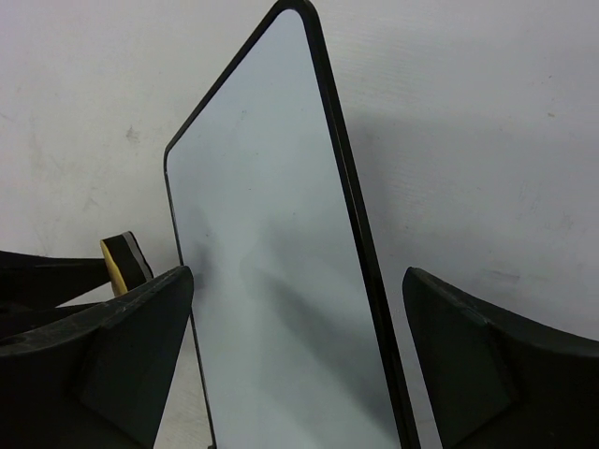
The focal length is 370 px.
further back: point column 207, row 108 or point column 91, row 77 - point column 91, row 77
closer to camera (point column 407, row 173 vs point column 290, row 138) - point column 290, row 138
closest between point column 457, row 178 and point column 122, row 130 - point column 457, row 178
point column 47, row 41 ↔ point column 122, row 130 distance - 14.9 centimetres
distance point column 407, row 173 to point column 457, row 178 - 3.6 centimetres
